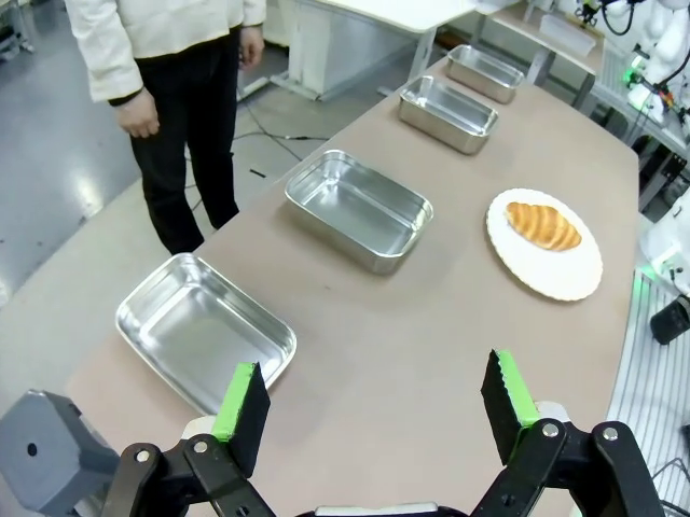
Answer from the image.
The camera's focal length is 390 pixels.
Along the camera's viewing axis, the croissant at (546, 227) is 0.561 m out.
From the viewpoint, the point at (542, 63) is farther than the point at (580, 417) by approximately 1.348 m.
In the real scene, the point at (580, 417) and the croissant at (546, 227) are separated by 0.294 m, point to point.
